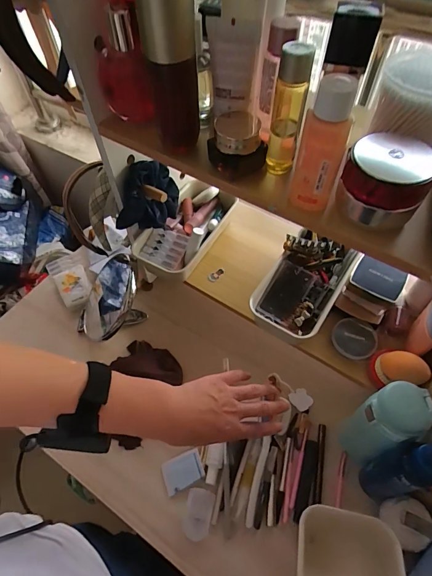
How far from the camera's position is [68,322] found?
64.3cm

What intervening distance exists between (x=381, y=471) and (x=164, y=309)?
0.42 meters

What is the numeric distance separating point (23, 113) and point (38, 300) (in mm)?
728

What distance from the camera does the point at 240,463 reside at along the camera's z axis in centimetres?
48.5

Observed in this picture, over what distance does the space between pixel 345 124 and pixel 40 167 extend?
101.6 cm

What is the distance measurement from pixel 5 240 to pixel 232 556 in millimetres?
764

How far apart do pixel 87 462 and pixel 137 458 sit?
0.232ft

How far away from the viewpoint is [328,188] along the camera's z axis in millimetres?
294

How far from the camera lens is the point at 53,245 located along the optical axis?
896 mm

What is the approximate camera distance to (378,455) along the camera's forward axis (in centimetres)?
44.1

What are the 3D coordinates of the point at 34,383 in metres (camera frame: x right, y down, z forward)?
(-0.158, 0.083, 0.301)

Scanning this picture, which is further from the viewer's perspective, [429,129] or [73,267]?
[73,267]

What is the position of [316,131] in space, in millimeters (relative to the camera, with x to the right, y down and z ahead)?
(77, -120, 265)

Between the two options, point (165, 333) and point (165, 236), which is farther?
point (165, 333)

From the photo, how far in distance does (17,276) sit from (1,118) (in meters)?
0.43

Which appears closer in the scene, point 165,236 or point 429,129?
point 429,129

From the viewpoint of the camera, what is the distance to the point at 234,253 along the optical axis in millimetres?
593

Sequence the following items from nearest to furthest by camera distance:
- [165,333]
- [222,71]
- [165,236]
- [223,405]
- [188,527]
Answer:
[222,71] → [223,405] → [188,527] → [165,236] → [165,333]

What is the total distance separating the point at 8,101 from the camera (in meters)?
1.06

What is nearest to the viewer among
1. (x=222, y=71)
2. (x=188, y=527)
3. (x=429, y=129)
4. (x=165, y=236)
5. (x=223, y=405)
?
(x=429, y=129)

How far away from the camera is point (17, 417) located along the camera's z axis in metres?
0.30

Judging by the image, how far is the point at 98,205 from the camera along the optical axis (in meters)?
0.50

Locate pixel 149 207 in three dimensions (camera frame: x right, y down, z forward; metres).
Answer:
(-0.098, -0.120, 0.511)
